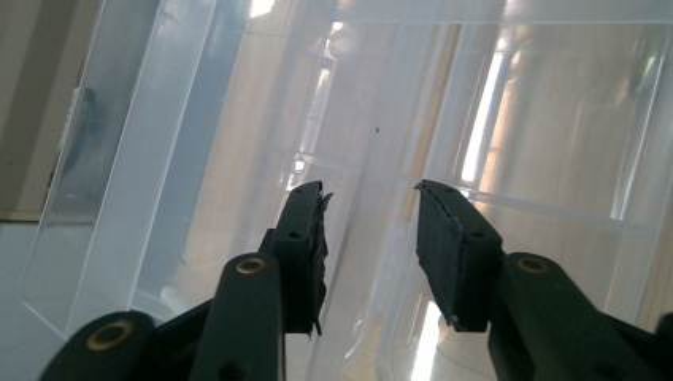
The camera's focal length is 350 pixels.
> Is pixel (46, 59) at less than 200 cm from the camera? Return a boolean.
true
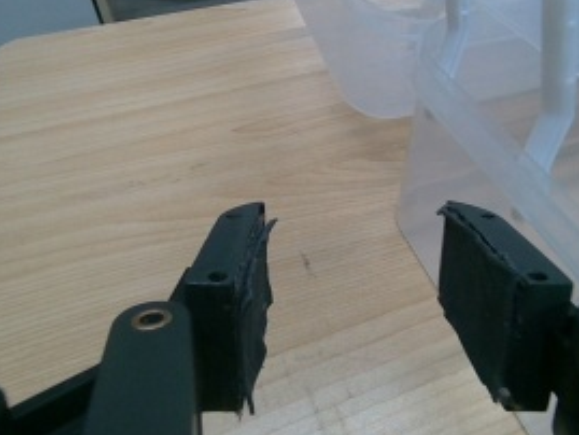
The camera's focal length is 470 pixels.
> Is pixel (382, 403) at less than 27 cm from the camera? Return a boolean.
true
